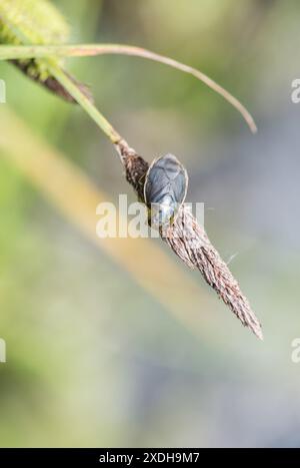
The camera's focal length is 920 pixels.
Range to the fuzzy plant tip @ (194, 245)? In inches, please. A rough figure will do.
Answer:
6 inches
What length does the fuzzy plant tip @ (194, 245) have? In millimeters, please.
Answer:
37 millimeters
